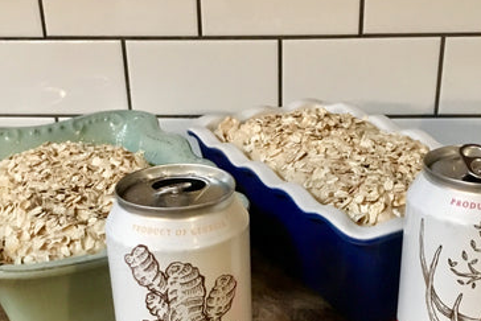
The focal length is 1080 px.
<question>Please report the distance between the lens and the silver aluminum can located at <183, 296>. [millimeters]</question>
<answer>506</answer>
<question>Which would the camera see as farther away: the blue ceramic baking dish located at <316, 225> or the can lid located at <175, 188>?</question>
<answer>blue ceramic baking dish</answer>
<question>Tell me: the oat topping located at <333, 157> or the surface at <123, 226>, which is nearer the camera?</question>
<answer>surface at <123, 226></answer>
<question>In this picture, how far from the camera is the surface at <370, 82>? [millimeters]</question>
<answer>747</answer>
<question>Which has more distance from the camera: the surface at <120, 239> or the surface at <301, 189>?</question>
<answer>surface at <301, 189></answer>
<question>From the surface at <123, 226>, how far is the blue ceramic baking dish located at <316, 225>? [millimeters]</question>
<answer>139</answer>
